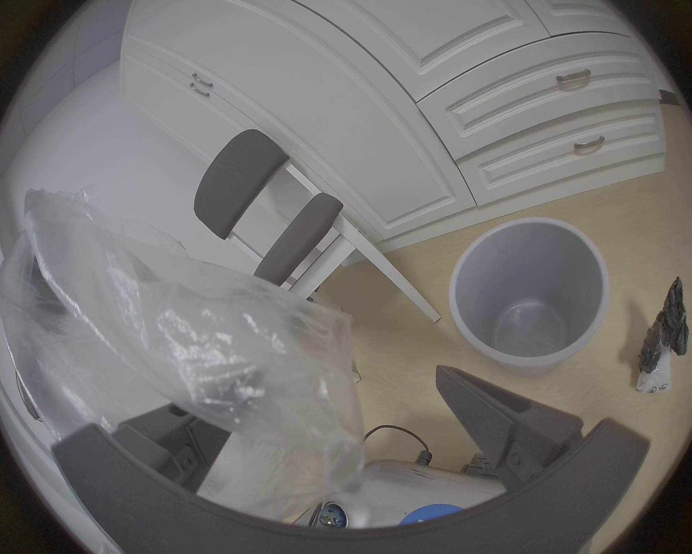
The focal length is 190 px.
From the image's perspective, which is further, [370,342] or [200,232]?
[200,232]

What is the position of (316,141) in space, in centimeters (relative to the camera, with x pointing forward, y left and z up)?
(51.4, 9.3, 43.2)

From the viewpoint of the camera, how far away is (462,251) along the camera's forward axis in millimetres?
570

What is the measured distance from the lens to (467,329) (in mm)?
221

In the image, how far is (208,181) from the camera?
0.52 meters

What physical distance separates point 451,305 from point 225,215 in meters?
0.71

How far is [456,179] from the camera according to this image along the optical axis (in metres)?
0.47

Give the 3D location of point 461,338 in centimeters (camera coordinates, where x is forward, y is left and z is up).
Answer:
(42.7, -30.1, -15.7)

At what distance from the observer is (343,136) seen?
0.47 m

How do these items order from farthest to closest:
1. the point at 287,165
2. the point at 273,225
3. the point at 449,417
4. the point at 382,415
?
the point at 273,225
the point at 287,165
the point at 382,415
the point at 449,417

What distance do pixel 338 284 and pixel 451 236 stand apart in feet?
2.14

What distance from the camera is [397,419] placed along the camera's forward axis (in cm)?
41.8

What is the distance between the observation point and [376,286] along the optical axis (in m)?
0.81

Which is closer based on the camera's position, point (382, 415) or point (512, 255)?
point (512, 255)

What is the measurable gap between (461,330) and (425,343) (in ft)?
1.00

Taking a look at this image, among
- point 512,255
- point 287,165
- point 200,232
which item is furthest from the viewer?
point 200,232

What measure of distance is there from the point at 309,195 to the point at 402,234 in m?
0.42

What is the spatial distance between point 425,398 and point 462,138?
0.67 m

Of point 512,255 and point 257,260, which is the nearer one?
point 512,255

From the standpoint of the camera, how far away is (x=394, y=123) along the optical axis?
39.9 centimetres

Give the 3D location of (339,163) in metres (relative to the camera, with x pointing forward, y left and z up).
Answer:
(0.563, 0.020, 0.376)

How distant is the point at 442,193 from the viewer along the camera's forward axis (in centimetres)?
52.7

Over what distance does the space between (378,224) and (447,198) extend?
0.949ft
